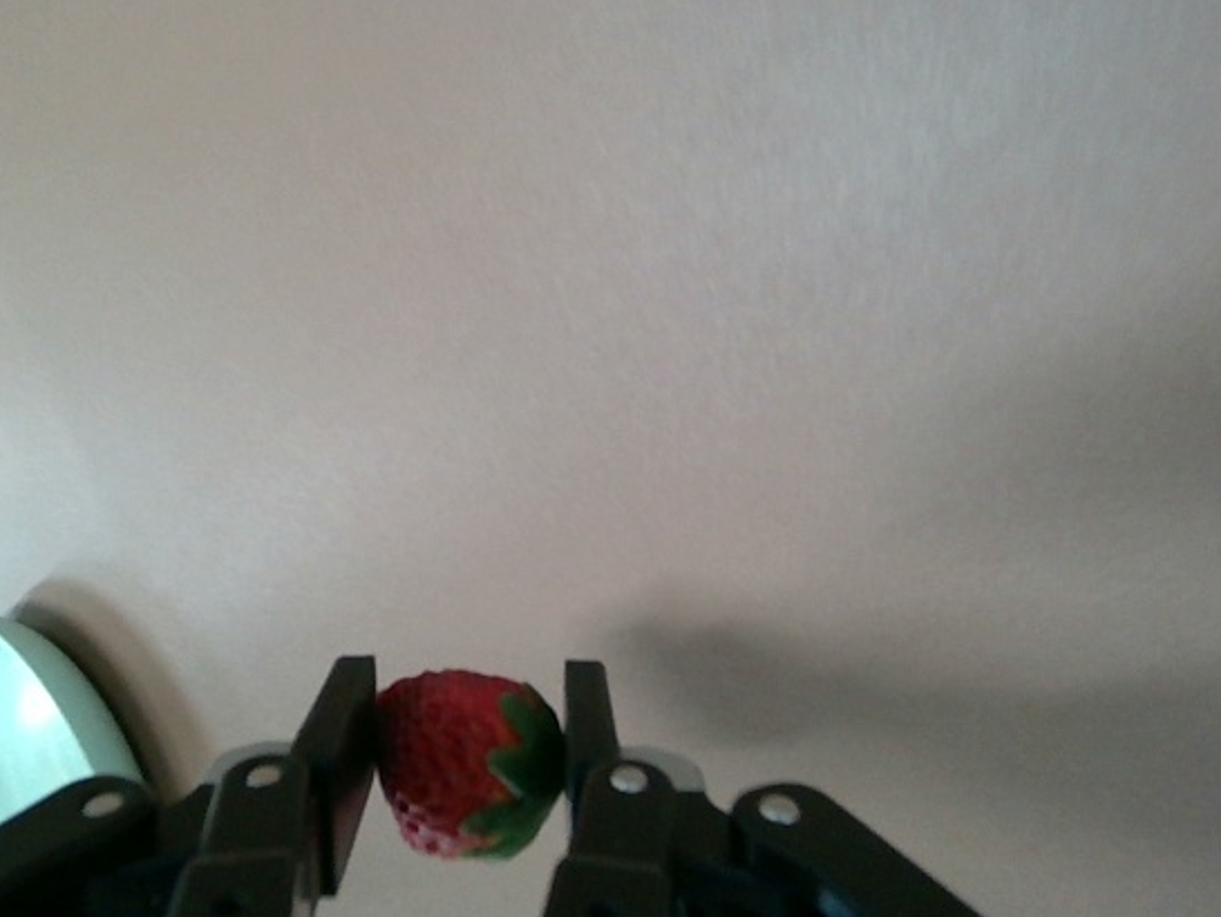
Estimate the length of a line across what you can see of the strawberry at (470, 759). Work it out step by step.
Physical size ≈ 2.9 cm
Edge pixels: (470, 672), (470, 857)
Size in pixels = 857 - 672 = 185 px
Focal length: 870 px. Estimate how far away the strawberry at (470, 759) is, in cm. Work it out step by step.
Depth = focal length × physical size / size in pixels = 870 × 2.9 / 185 = 13.6 cm
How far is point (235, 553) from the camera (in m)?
0.294
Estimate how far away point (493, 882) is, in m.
0.244
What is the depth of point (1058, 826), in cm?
15.5
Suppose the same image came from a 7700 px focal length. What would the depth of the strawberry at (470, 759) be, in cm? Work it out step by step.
Depth = focal length × physical size / size in pixels = 7700 × 2.9 / 185 = 120.7 cm
